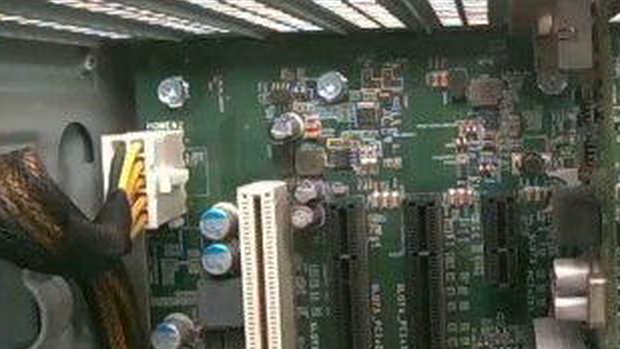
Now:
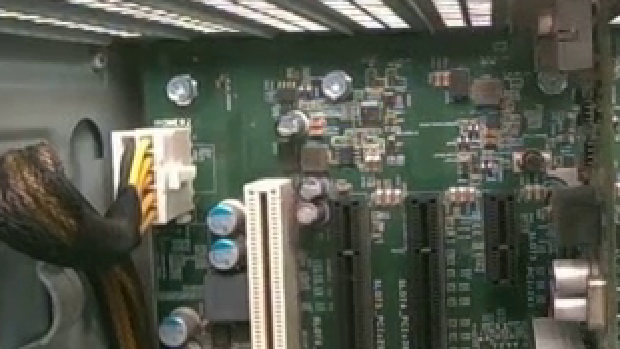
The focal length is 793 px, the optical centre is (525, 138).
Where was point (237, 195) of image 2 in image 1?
[231, 199]
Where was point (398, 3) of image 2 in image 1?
[391, 1]
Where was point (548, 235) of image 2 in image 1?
[549, 238]
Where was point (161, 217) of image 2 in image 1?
[153, 222]
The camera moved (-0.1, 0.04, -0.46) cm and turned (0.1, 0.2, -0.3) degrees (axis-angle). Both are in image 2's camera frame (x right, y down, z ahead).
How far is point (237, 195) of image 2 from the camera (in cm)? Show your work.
In image 1: (231, 199)
Lens distortion: small
With the camera's turn undone = (231, 199) rotated by (-0.1, -0.2, 0.3) degrees = (227, 199)
Disparity in x = 227 - 237 = -10 px
Pixels from centre = 227 - 525 = -298 px
Depth = (focal length · move right - pixels from centre · move ahead) / disparity = (793 · (-0.1) - (-298) · (-0.46)) / (-10) = (-79.3 - 137.08) / (-10) = -216.38 / (-10) = 21.6 cm
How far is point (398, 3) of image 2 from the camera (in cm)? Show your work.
In image 1: (391, 1)
Lens distortion: small
With the camera's turn undone = (391, 1) rotated by (-0.1, -0.2, 0.3) degrees = (389, 2)
Disparity in x = 389 - 398 = -9 px, too small to triangulate
Estimated depth ≈ 14.9 cm
